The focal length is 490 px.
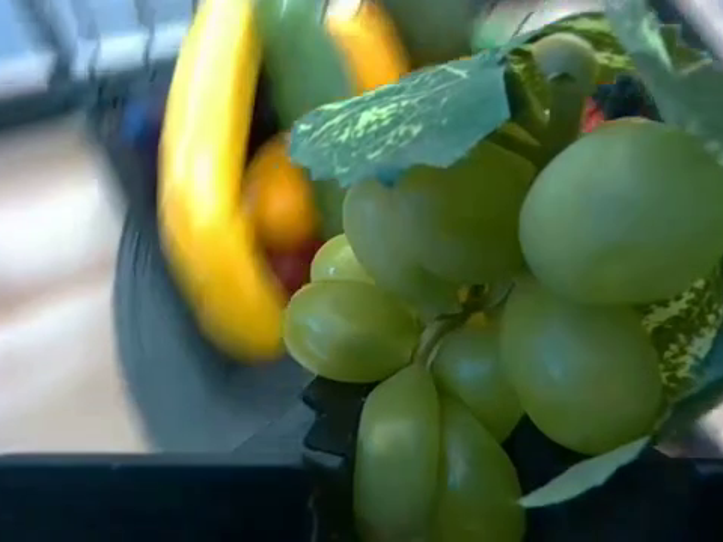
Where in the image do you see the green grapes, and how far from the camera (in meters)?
(497, 315), 0.081 meters

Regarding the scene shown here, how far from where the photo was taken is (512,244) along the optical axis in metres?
0.07

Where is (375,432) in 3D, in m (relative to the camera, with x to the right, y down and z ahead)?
(0.002, 0.022, 0.065)

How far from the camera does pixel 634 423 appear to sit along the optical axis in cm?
6.2

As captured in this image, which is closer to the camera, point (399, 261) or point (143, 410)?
point (399, 261)

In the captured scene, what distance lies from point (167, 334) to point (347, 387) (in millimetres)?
210

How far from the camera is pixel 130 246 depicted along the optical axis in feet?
0.89

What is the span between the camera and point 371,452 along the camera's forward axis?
0.06 meters

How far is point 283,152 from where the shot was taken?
0.26 m

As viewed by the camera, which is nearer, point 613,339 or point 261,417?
point 613,339

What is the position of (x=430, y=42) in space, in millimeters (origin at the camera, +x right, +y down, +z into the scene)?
(38, -126, 269)

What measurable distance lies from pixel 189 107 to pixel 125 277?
0.331ft

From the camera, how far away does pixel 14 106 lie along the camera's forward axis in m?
0.27

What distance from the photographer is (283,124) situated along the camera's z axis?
238mm

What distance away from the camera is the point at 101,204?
0.28m

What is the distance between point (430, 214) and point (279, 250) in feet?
0.65

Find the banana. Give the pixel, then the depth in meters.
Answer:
[208, 211], 0.216 meters

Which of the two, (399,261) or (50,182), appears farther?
(50,182)

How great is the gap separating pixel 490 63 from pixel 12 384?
0.26 m
